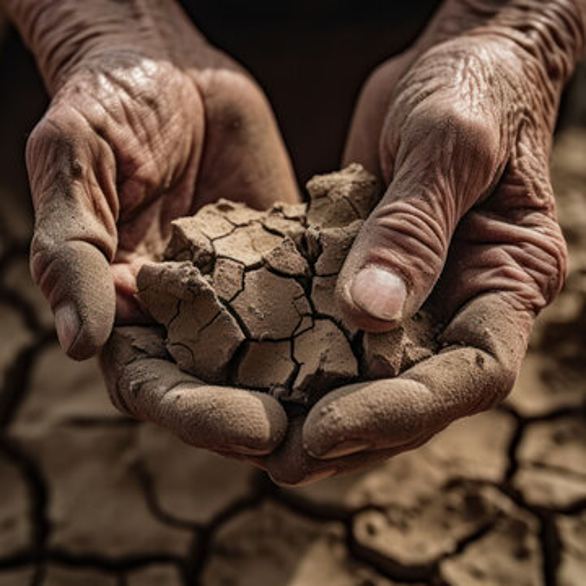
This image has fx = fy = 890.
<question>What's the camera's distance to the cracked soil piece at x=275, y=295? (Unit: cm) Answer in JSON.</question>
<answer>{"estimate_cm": 27.5}</answer>
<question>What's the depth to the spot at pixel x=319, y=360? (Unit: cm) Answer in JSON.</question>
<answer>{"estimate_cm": 25.9}</answer>
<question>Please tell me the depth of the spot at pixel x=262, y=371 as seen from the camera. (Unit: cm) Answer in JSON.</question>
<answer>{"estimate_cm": 26.6}</answer>
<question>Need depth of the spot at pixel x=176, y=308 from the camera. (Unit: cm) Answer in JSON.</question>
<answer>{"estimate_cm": 27.1}</answer>
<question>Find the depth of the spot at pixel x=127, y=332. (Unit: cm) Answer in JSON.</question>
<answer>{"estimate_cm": 27.3}</answer>
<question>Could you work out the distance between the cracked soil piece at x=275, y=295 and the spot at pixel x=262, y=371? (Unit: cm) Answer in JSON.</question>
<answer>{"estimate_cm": 2.5}</answer>
